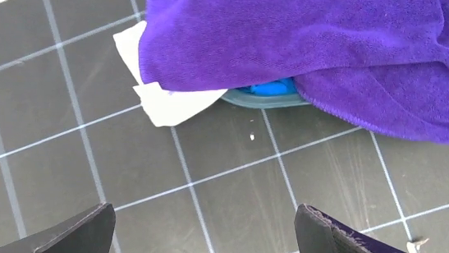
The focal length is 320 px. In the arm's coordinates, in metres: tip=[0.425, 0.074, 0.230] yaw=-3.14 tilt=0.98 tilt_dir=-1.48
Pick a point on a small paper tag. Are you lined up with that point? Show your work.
Small paper tag: pixel (168, 108)
Going straight down, the gripper lands at: (229, 208)
Error right in the image ≈ -0.051 m
Error up in the image ≈ 0.090 m
Image right, in the arm's axes = (cos(yaw), sin(yaw)) = (cos(-3.14), sin(-3.14)) = (-1.000, -0.002)
Image up, in the arm's axes = (-sin(yaw), cos(yaw)) = (0.002, -1.000)
Move = error right * image right + error up * image up = -0.051 * (-1.000, -0.002) + 0.090 * (0.002, -1.000) = (0.051, -0.090) m
New position = tip + move = (0.425, 0.074) + (0.051, -0.090) = (0.476, -0.016) m
Length of the move = sqrt(0.051^2 + (-0.090)^2) = 0.103 m
Lined up (within 0.02 m)? 0.103 >= 0.02, so no
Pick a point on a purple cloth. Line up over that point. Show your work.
Purple cloth: pixel (374, 48)
Going straight down, the gripper lands at: (229, 208)
Error right in the image ≈ 0.119 m
Error up in the image ≈ 0.125 m
Image right, in the arm's axes = (cos(yaw), sin(yaw)) = (cos(-3.14), sin(-3.14)) = (-1.000, -0.002)
Image up, in the arm's axes = (-sin(yaw), cos(yaw)) = (0.002, -1.000)
Move = error right * image right + error up * image up = 0.119 * (-1.000, -0.002) + 0.125 * (0.002, -1.000) = (-0.119, -0.125) m
New position = tip + move = (0.425, 0.074) + (-0.119, -0.125) = (0.306, -0.051) m
Length of the move = sqrt((-0.119)^2 + (-0.125)^2) = 0.173 m
Lined up before the move (within 0.02 m)? 0.173 >= 0.02, so no
